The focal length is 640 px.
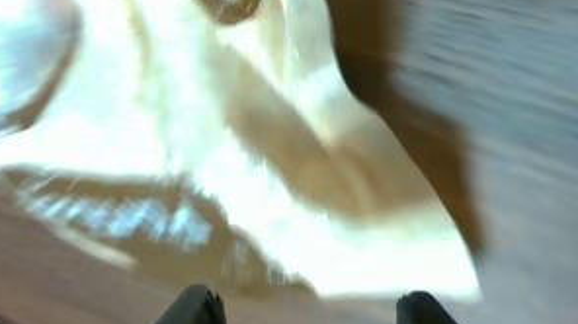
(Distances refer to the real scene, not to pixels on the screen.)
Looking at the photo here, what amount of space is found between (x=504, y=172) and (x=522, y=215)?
14mm

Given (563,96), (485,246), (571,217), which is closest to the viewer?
(563,96)

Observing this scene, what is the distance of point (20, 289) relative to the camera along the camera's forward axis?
0.350m

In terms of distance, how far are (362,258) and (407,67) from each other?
47 mm

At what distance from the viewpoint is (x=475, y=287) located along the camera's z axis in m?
0.166

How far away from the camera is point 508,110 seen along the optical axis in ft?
0.400

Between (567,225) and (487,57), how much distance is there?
1.87 inches

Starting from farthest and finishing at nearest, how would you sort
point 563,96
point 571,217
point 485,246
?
point 485,246
point 571,217
point 563,96

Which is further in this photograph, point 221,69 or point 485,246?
point 485,246

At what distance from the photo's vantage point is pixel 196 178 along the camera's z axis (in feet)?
0.454

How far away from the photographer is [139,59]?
13.2 cm

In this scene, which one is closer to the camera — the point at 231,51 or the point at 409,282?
the point at 231,51

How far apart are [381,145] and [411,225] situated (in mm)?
21

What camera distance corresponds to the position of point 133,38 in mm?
131

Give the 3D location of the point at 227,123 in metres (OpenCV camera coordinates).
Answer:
(-0.012, -0.008, 0.128)

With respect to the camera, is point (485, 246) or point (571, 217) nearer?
point (571, 217)

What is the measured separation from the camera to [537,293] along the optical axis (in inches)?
6.35

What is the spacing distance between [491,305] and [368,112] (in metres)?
0.079

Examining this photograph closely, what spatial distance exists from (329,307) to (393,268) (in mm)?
66

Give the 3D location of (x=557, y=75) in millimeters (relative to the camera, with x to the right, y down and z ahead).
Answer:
(49, -16, 111)

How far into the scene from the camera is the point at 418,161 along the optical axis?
0.144 metres

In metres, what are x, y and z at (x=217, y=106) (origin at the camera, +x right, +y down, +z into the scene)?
(-0.014, -0.011, 0.127)

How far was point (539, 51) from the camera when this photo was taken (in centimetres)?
10.9
